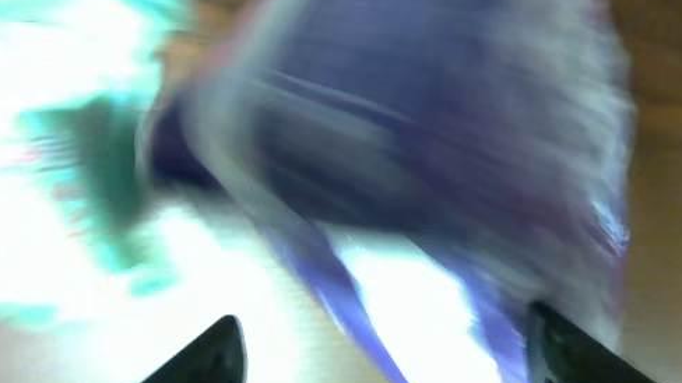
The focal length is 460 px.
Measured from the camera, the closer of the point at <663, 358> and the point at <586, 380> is the point at <586, 380>.
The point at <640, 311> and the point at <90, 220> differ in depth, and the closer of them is the point at <90, 220>.
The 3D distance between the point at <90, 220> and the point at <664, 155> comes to 0.258 meters.
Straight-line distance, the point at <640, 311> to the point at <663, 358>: 0.043 meters.
